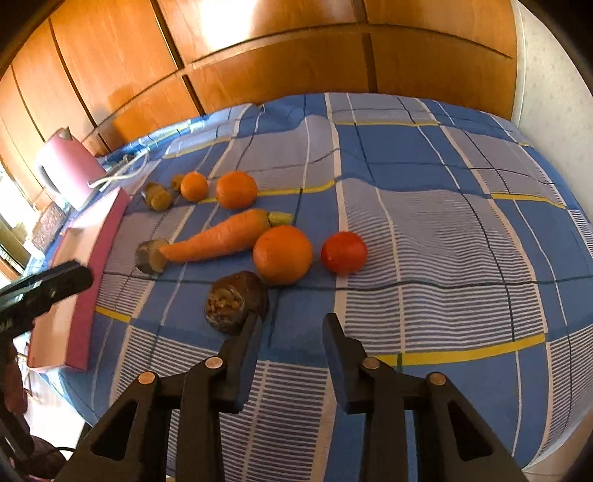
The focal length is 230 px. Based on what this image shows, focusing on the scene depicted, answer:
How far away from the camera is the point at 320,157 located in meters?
0.235

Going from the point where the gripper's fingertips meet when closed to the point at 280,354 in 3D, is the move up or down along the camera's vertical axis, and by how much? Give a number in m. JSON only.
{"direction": "down", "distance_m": 0.021}

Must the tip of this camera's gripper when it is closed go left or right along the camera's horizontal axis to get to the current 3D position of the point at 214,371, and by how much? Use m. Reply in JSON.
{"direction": "left", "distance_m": 0.028}

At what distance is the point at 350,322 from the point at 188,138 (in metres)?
0.452

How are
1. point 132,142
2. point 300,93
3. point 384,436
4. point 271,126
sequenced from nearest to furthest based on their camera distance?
point 384,436 < point 271,126 < point 300,93 < point 132,142

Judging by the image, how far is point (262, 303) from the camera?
0.136 meters

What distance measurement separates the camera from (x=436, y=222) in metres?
0.160

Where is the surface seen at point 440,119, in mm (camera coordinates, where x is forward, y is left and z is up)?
(257, -239, 225)

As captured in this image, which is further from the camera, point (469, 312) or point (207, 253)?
point (207, 253)

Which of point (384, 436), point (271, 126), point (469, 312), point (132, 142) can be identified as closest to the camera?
point (384, 436)

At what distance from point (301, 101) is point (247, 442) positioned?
46.9cm

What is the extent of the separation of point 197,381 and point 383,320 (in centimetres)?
10.5

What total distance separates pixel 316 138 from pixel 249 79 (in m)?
0.279

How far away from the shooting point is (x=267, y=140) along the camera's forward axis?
0.303 meters

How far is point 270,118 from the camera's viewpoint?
336 mm

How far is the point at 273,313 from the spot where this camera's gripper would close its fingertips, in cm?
2.1

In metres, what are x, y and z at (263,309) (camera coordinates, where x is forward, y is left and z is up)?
(0.138, 0.018, -0.031)

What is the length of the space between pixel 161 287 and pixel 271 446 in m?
0.158

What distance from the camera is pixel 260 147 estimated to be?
294 millimetres

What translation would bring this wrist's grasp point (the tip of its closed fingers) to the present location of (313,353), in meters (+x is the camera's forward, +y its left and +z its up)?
(-0.004, -0.012, -0.019)

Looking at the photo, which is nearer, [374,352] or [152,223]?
[374,352]

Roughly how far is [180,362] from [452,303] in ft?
0.617

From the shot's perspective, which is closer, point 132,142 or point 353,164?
point 353,164

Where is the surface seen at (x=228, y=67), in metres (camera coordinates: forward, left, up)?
(0.340, 0.133, 0.403)

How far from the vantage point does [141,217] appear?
0.878 feet

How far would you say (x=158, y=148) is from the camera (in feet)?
1.411

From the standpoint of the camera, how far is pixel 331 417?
0.331 feet
